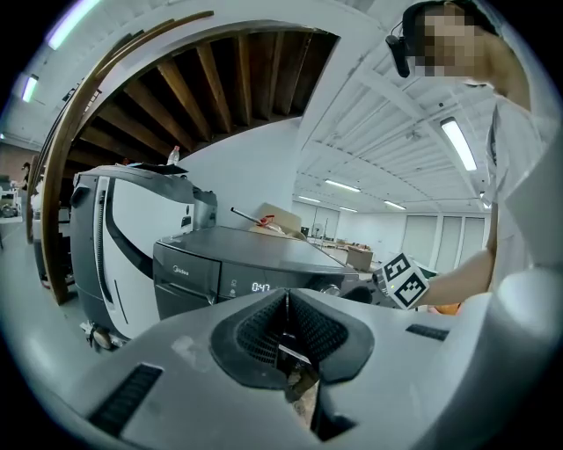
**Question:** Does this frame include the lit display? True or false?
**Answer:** True.

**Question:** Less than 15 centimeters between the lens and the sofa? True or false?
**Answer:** I don't see the sofa anywhere in the frame.

